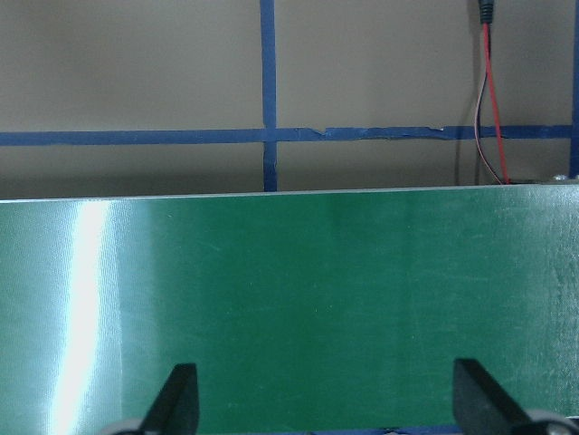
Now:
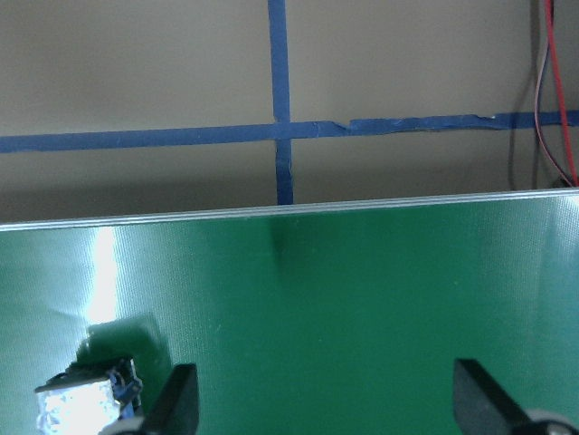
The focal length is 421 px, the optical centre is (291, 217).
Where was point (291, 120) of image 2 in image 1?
[277, 126]
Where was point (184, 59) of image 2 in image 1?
[190, 73]
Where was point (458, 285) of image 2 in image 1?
[404, 257]
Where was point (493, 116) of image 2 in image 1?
[442, 128]
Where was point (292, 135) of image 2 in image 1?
[278, 138]
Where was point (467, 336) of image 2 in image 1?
[412, 299]
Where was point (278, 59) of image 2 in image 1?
[267, 76]
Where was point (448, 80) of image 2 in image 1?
[405, 98]
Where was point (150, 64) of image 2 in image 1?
[162, 77]
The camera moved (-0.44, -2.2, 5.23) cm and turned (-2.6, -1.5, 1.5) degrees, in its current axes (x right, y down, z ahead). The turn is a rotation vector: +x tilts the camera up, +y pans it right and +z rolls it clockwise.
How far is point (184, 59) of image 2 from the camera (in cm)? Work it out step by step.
Same point in image 1: (190, 73)
Lens distortion: small
Without the rotation = (190, 73) rotated by (2.6, 1.5, -1.5) degrees = (196, 55)
Disparity in x = 196 - 184 = 12 px
Pixels from centre = 196 - 291 = -95 px
Depth = (focal length * move right - pixels from centre * move ahead) / disparity = (421 * (-0.44) - (-95) * 5.23) / 12 = (-185.24 - (-496.85)) / 12 = 311.61 / 12 = 26.0 cm
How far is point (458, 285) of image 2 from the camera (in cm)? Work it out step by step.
Same point in image 1: (404, 257)
Lens distortion: small
Without the rotation = (404, 257) rotated by (2.6, 1.5, -1.5) degrees = (416, 235)
Disparity in y = 235 - 285 = -50 px
Pixels from centre = 235 - 217 = 18 px
Depth = (focal length * move down - pixels from centre * move ahead) / disparity = (421 * (-2.2) - 18 * 5.23) / (-50) = (-926.2 - 94.14) / (-50) = -1020.34 / (-50) = 20.4 cm
